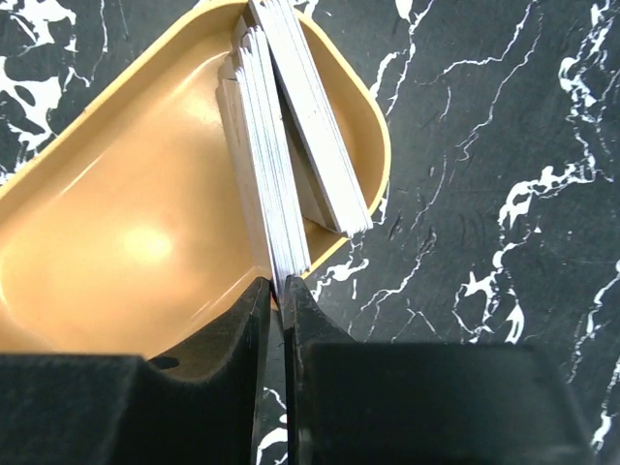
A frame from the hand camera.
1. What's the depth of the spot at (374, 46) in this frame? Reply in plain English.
In camera coordinates, the spot at (374, 46) has a depth of 0.202 meters.
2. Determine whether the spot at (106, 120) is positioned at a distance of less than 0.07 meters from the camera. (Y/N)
N.
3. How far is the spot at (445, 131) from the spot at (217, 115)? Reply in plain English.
Taking depth into account, the spot at (445, 131) and the spot at (217, 115) are 0.116 meters apart.
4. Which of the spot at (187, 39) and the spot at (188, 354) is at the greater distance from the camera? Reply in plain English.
Given the spot at (187, 39) and the spot at (188, 354), the farther one from the lens is the spot at (187, 39).
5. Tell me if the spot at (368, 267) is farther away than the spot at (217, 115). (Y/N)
Y.
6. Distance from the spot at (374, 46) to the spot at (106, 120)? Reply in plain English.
The spot at (374, 46) lies at a distance from the spot at (106, 120) of about 0.126 meters.
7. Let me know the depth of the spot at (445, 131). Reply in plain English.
The spot at (445, 131) appears at a camera distance of 0.219 meters.
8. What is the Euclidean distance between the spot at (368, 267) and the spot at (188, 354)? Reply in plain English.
Going straight from the spot at (368, 267) to the spot at (188, 354) covers 0.158 meters.
